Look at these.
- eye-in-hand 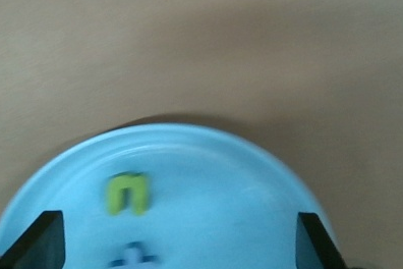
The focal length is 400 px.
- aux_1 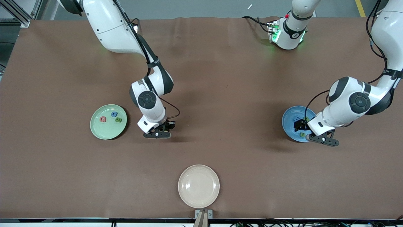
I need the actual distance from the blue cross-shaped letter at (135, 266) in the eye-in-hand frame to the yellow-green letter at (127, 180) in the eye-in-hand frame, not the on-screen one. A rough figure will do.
55 mm

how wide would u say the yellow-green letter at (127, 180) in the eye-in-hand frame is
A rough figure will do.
26 mm

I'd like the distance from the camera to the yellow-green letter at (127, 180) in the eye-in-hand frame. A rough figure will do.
229 mm

